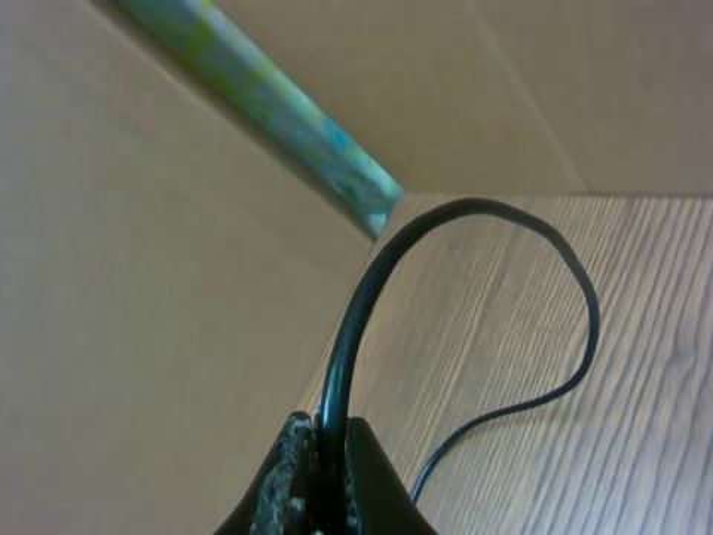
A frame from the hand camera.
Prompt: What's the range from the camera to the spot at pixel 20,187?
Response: around 12.7 inches

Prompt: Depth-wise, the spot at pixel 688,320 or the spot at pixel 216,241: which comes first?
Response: the spot at pixel 688,320

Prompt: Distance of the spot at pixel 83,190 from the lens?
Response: around 13.9 inches

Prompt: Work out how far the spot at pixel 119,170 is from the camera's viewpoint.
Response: around 14.5 inches

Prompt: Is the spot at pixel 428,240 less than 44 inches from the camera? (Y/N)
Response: Y

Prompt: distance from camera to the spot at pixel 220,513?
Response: around 18.5 inches

